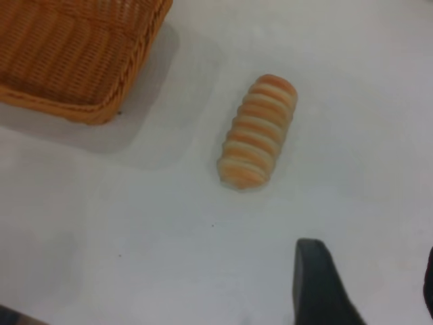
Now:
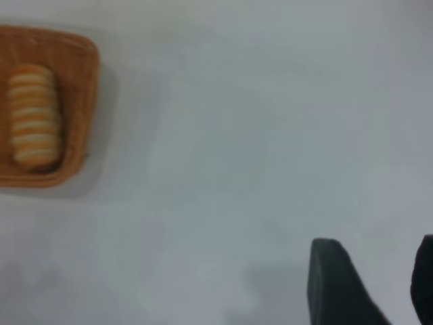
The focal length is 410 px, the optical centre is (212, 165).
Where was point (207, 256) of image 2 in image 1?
[236, 257]
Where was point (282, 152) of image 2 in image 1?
[346, 158]
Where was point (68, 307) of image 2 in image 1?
[53, 280]
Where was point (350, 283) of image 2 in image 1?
on the gripper
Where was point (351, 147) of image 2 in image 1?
[428, 171]
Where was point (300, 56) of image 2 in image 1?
[382, 61]
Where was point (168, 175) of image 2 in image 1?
[209, 153]
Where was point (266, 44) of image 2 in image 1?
[347, 40]
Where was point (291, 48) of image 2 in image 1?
[374, 51]
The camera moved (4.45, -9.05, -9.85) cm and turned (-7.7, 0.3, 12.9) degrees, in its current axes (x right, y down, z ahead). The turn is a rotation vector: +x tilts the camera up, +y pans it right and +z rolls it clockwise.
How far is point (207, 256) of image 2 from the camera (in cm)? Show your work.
Match in image 1: (236, 257)
Lens distortion: small
Corrected for the turn = (236, 257) rotated by (7.7, -0.3, -12.9) degrees = (247, 194)
Disparity in y = 194 - 256 = -62 px
Pixels from centre = 194 - 165 = 29 px
Depth = (focal length * move down - pixels from centre * move ahead) / disparity = (410 * (-9.05) - 29 * (-9.85)) / (-62) = (-3710.5 - (-285.65)) / (-62) = -3424.85 / (-62) = 55.2 cm
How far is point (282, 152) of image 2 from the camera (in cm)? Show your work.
Match in image 1: (346, 158)
Lens distortion: small
Corrected for the turn = (346, 158) rotated by (7.7, -0.3, -12.9) degrees = (335, 73)
Disparity in y = 73 - 152 = -79 px
Pixels from centre = 73 - 165 = -92 px
Depth = (focal length * move down - pixels from centre * move ahead) / disparity = (410 * (-9.05) - (-92) * (-9.85)) / (-79) = (-3710.5 - 906.2) / (-79) = -4616.7 / (-79) = 58.4 cm
